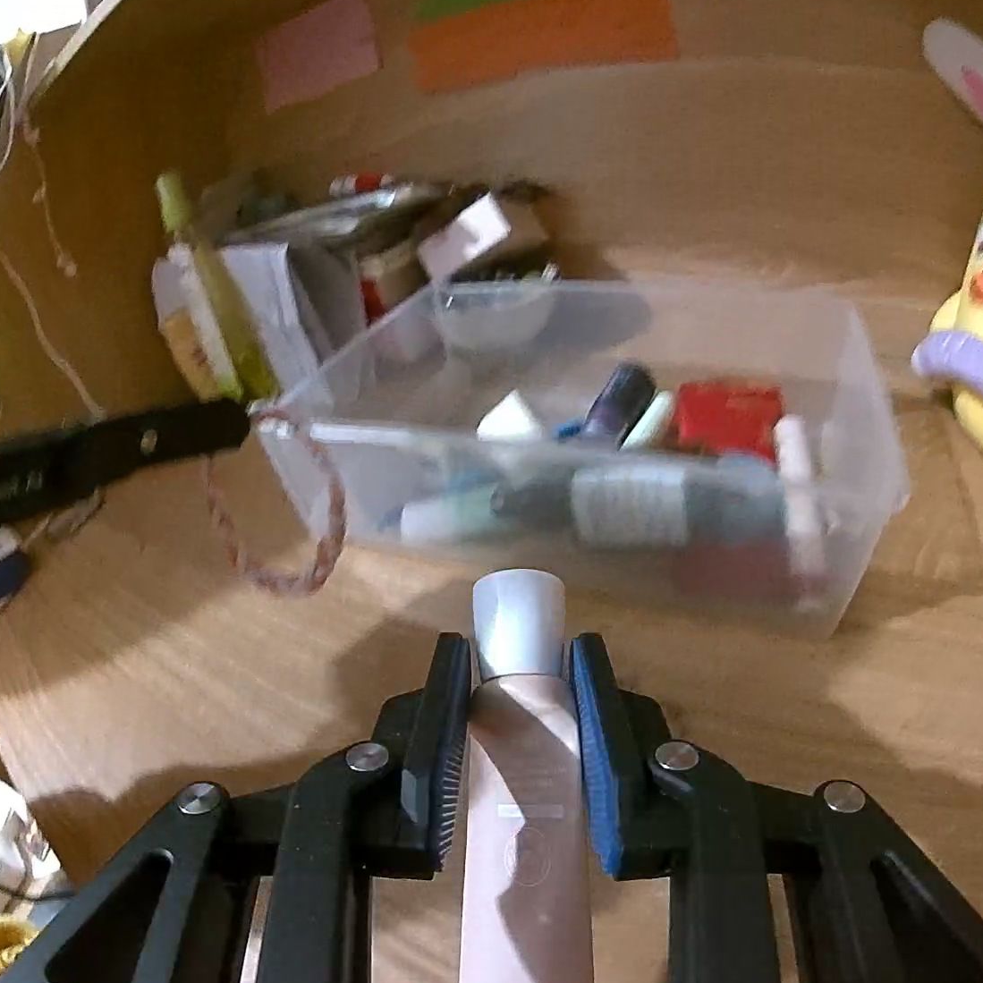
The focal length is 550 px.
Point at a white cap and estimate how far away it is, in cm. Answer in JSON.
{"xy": [515, 602], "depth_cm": 11.9}
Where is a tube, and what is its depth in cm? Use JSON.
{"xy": [525, 953], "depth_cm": 7.0}
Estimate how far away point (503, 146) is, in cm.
35.8
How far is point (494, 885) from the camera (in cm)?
8.0
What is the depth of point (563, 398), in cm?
34.5
